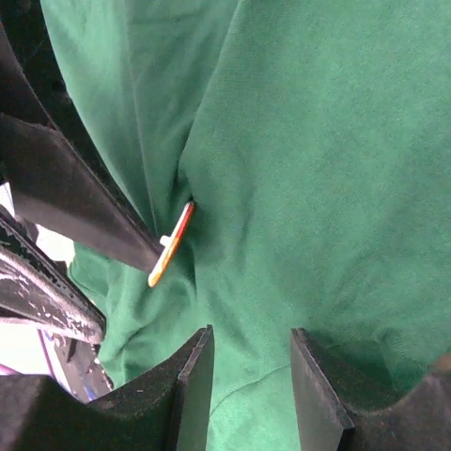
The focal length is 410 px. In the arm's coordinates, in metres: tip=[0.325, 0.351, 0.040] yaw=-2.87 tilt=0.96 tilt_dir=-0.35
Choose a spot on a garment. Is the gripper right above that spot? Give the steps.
Garment: at (398, 141)
Spot straight below the gripper: (290, 315)
Error right in the image ≈ 0.040 m
Error up in the image ≈ 0.067 m
Image right, in the arm's axes = (cos(yaw), sin(yaw)) = (cos(-2.87), sin(-2.87)) = (-0.963, -0.268)
Image up, in the arm's axes = (-sin(yaw), cos(yaw)) = (0.268, -0.963)
Move = error right · image right + error up · image up = 0.040 · (-0.963, -0.268) + 0.067 · (0.268, -0.963) = (-0.021, -0.075) m
New position = tip + move = (0.325, 0.351) + (-0.021, -0.075) = (0.304, 0.276) m
Length of the move = √((-0.021)² + (-0.075)²) = 0.078 m
Lined up (within 0.02 m)? 0.078 ≥ 0.02, so no
